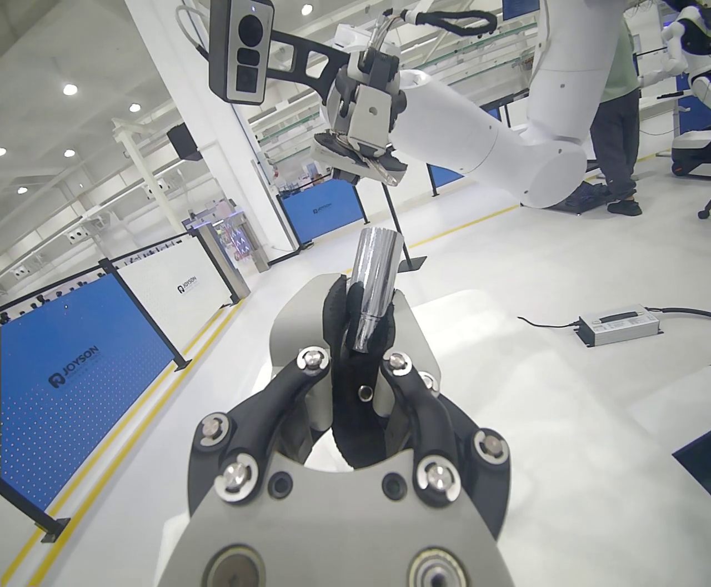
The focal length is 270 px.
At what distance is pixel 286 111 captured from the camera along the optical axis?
5.24 meters

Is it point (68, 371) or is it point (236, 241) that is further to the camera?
point (236, 241)

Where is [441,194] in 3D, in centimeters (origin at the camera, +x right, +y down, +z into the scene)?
(186.1, -190.3, 484.4)

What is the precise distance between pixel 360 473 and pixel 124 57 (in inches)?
232.38

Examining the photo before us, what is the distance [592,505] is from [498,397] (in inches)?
6.24

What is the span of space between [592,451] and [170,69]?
18.119ft

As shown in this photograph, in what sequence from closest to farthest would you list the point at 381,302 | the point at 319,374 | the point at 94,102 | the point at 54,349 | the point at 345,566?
the point at 345,566 → the point at 319,374 → the point at 381,302 → the point at 54,349 → the point at 94,102

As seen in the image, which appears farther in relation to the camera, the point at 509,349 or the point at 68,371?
the point at 68,371

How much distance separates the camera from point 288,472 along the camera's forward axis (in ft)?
0.21

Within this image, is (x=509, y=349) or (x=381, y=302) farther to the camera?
(x=509, y=349)

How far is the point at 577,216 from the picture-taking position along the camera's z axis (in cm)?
207.7

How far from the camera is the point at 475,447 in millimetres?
72

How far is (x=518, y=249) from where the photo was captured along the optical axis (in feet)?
6.67

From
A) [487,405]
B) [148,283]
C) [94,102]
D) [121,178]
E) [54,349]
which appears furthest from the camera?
[121,178]

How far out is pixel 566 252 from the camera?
173.4cm

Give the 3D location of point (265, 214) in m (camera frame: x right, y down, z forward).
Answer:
(-1.361, -1.533, 4.837)

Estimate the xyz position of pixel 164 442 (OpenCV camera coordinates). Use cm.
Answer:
(-115.1, 93.9, 167.6)

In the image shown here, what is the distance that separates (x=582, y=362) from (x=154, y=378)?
2.97 m

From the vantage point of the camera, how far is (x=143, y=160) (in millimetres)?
4510

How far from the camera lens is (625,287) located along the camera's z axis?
125.9cm

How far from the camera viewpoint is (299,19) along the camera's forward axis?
4.52m

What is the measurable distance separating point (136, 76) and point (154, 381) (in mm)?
4744

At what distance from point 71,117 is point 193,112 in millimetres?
2001
